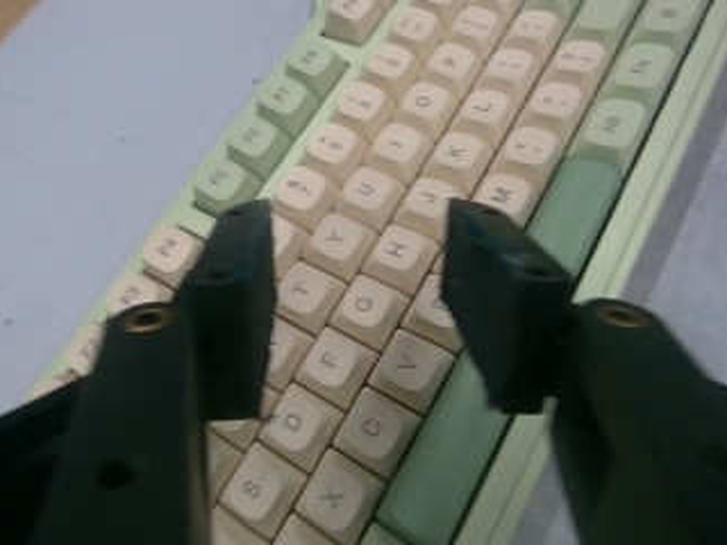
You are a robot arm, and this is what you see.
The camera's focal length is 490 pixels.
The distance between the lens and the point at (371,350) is 0.137m.
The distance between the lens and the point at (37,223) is 0.225m.
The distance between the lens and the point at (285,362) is 0.137m.
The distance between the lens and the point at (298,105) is 0.170m.
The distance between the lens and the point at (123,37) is 0.275m.
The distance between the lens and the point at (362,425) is 0.126m.
